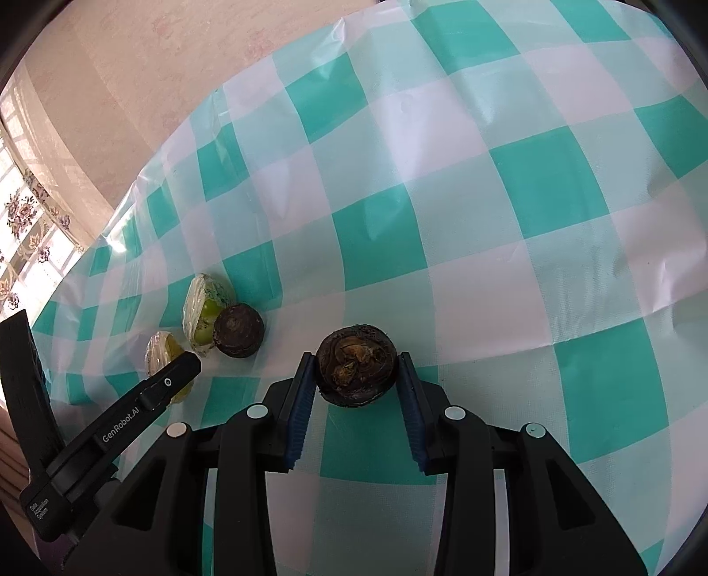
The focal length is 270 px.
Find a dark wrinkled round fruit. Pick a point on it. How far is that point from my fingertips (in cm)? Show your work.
Where the fingertips would meet: pixel (358, 369), depth ≈ 12.9 cm
Dark wrinkled round fruit: pixel (357, 359), depth ≈ 10.9 cm
Forward = object depth − fingertip depth = 10.9 − 12.9 = -2.0 cm
Right of the fingertips ≈ 0.0 cm
Down from the fingertips ≈ -1.0 cm
Distance = √(forward² + right² + down²) = √((-2.0)² + 0.0² + (-1.0)²) = 2.2 cm
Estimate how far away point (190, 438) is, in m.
0.062
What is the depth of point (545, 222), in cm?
11.5
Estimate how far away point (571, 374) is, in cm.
8.7
